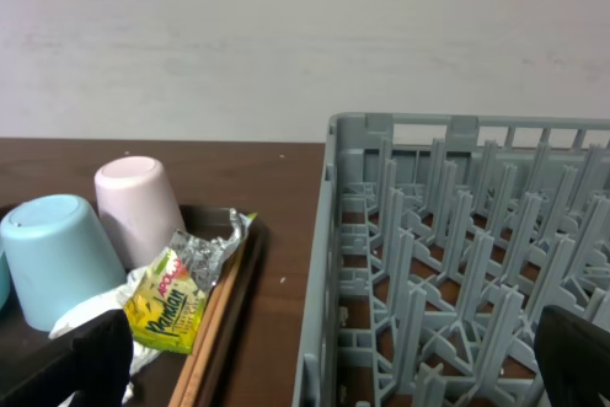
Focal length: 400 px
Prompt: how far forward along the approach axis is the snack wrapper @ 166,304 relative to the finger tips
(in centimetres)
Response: 16.5 cm.

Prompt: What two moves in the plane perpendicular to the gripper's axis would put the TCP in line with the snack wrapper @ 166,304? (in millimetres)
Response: Left: 126 mm, then down: 127 mm.

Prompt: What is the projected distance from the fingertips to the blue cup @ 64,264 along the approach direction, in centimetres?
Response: 16.2 cm.

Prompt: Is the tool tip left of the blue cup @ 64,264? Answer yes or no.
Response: No.

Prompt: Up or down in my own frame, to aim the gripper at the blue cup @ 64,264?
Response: Down.

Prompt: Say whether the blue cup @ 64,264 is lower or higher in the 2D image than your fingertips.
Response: Higher.

